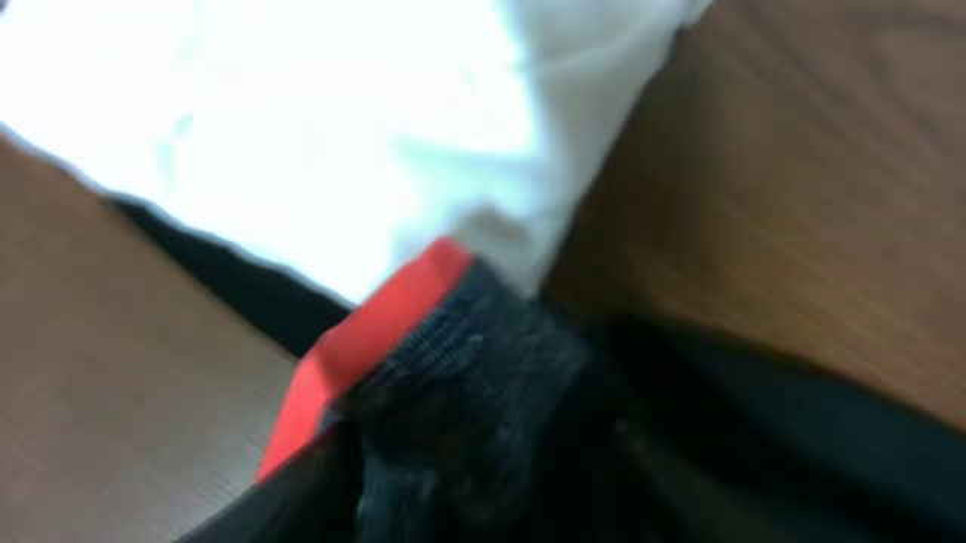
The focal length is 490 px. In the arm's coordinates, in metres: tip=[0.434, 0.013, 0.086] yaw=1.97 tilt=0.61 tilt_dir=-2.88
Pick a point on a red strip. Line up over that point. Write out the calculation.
Red strip: pixel (378, 332)
Going straight down, the gripper lands at: (482, 445)
Error right in the image ≈ -0.019 m
Error up in the image ≈ 0.021 m
Image right, in the arm's axes = (cos(yaw), sin(yaw)) = (cos(1.97), sin(1.97)) = (-0.389, 0.921)
Image up, in the arm's axes = (-sin(yaw), cos(yaw)) = (-0.921, -0.389)
Move = error right × image right + error up × image up = -0.019 × (-0.389, 0.921) + 0.021 × (-0.921, -0.389) = (-0.012, -0.026) m
New position = tip + move = (0.434, 0.013) + (-0.012, -0.026) = (0.422, -0.013) m
Distance to move = √((-0.012)² + (-0.026)²) = 0.029 m
Lined up to begin with (within 0.02 m)? 0.029 ≥ 0.02, so no
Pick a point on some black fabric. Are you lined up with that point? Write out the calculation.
Black fabric: pixel (287, 309)
Going straight down, the gripper lands at: (482, 445)
Error right in the image ≈ -0.066 m
Error up in the image ≈ 0.032 m
Image right, in the arm's axes = (cos(yaw), sin(yaw)) = (cos(1.97), sin(1.97)) = (-0.389, 0.921)
Image up, in the arm's axes = (-sin(yaw), cos(yaw)) = (-0.921, -0.389)
Move = error right × image right + error up × image up = -0.066 × (-0.389, 0.921) + 0.032 × (-0.921, -0.389) = (-0.004, -0.073) m
New position = tip + move = (0.434, 0.013) + (-0.004, -0.073) = (0.430, -0.060) m
Distance to move = √((-0.004)² + (-0.073)²) = 0.073 m
Lined up (within 0.02 m)? 0.073 ≥ 0.02, so no
